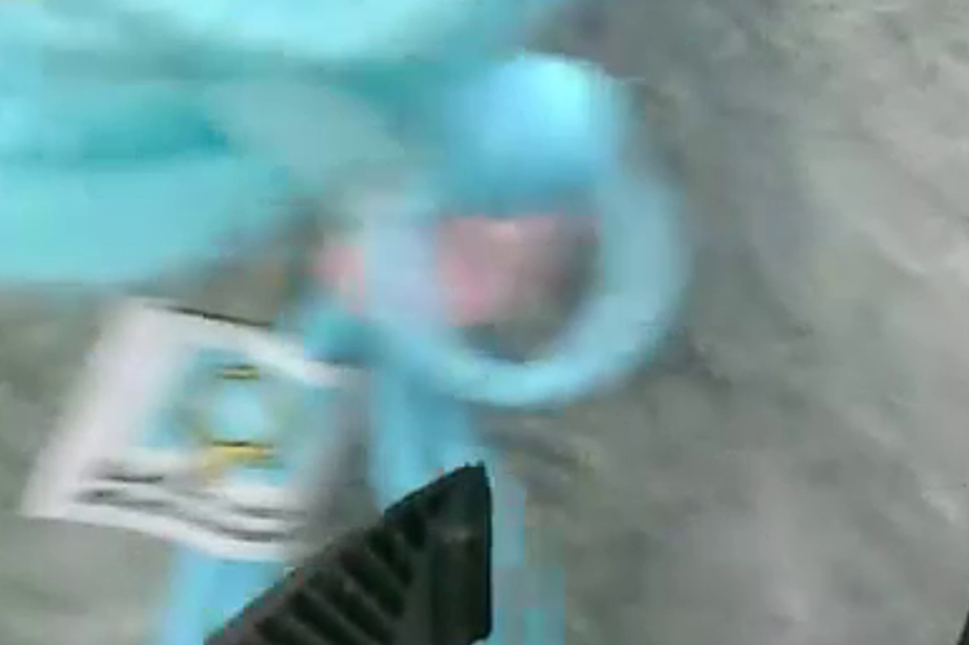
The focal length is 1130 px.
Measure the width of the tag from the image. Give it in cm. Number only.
4.0
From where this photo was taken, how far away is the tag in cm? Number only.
16.8
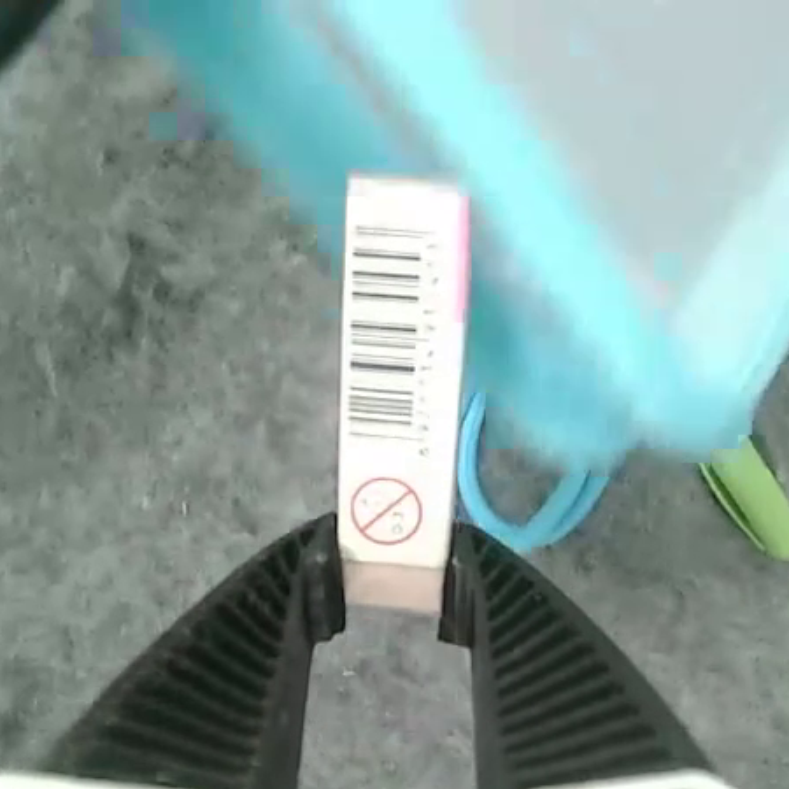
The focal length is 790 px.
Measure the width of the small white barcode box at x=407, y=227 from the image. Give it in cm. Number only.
1.7
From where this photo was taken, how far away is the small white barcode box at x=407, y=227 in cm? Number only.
10.6
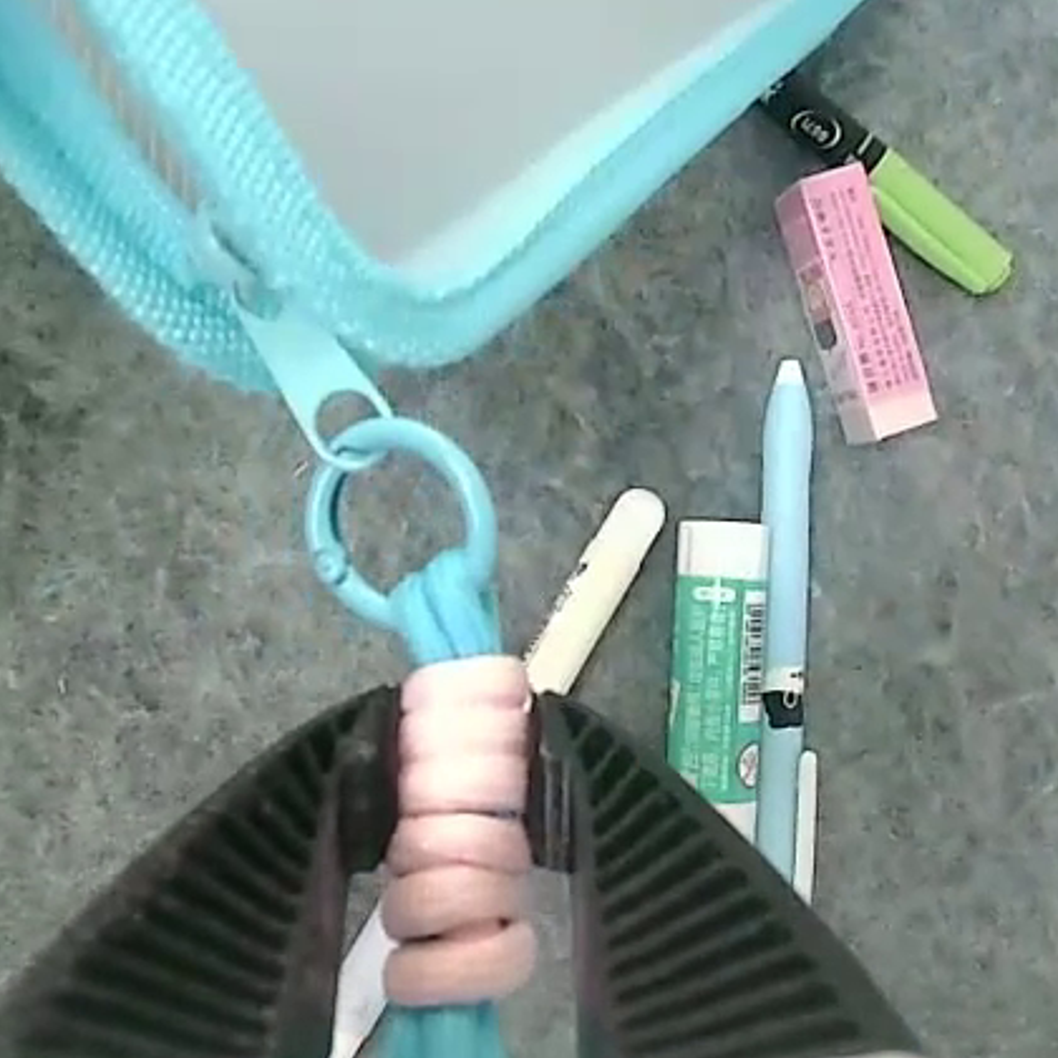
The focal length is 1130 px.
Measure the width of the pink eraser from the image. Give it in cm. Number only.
2.0
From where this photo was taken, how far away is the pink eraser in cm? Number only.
25.7
